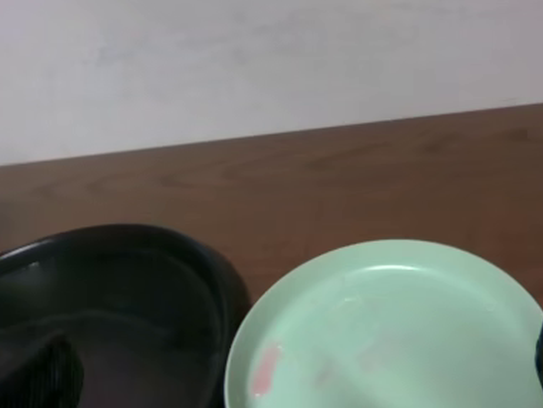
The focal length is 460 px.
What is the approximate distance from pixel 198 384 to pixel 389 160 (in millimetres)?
314

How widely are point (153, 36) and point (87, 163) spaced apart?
0.223 meters

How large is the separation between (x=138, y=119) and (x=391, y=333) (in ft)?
1.654

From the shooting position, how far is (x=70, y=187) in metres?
0.639

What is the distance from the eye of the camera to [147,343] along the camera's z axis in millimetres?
349

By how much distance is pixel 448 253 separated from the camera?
1.027ft

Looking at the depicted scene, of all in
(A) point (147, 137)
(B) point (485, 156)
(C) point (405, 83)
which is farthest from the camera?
(A) point (147, 137)

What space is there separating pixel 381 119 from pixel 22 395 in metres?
0.558

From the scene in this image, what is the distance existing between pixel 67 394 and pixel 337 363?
8.62 inches

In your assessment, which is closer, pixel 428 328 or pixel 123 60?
pixel 428 328

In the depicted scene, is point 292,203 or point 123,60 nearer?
point 292,203

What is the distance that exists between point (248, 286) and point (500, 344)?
0.195 m

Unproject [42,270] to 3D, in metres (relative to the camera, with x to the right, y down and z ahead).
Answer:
(-0.226, 0.065, 0.470)

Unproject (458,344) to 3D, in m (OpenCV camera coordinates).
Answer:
(0.112, 0.084, 0.274)

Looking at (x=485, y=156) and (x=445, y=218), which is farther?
(x=485, y=156)

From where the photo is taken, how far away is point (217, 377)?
11.78 inches

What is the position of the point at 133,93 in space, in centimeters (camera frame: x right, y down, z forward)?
(-19.2, -15.5, 65.1)

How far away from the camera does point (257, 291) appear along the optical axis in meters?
0.374

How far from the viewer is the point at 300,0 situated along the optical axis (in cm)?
53.3

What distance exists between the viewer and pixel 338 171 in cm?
51.0

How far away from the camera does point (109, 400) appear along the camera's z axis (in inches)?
12.31

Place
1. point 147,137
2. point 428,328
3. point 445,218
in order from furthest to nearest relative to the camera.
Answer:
point 147,137 → point 445,218 → point 428,328

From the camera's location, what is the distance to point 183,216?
0.505m
